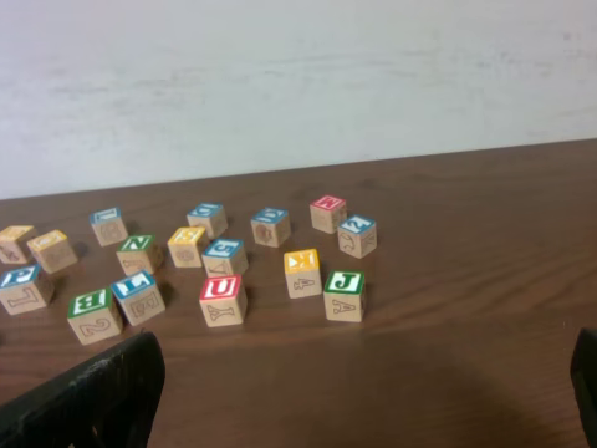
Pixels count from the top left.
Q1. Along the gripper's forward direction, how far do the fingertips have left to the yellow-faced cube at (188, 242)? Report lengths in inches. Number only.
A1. 11

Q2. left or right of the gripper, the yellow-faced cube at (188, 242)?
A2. left

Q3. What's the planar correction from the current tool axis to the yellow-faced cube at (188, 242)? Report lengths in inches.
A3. 7 to the left / 4 down

